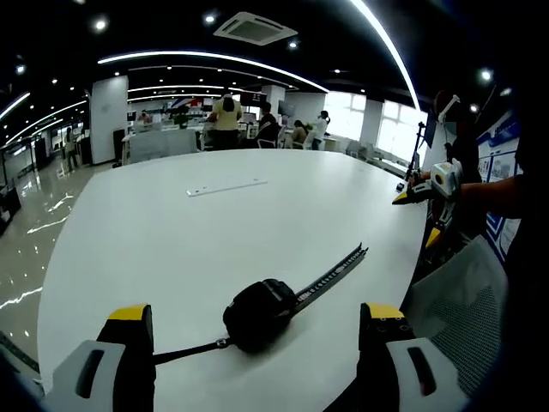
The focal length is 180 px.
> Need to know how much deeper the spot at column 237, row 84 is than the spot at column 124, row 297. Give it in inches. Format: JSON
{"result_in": 212.9}
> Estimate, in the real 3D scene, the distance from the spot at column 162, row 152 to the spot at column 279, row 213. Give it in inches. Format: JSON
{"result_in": 38.6}
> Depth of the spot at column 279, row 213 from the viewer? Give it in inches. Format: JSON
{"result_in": 18.5}
